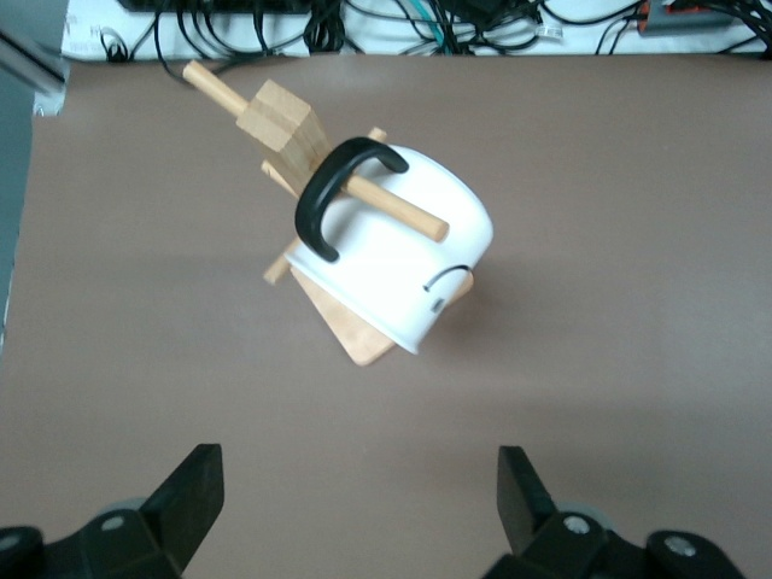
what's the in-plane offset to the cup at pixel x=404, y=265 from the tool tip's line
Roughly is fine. 2 cm to the right and 7 cm up
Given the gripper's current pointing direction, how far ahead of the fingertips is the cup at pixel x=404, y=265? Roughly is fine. 8 cm
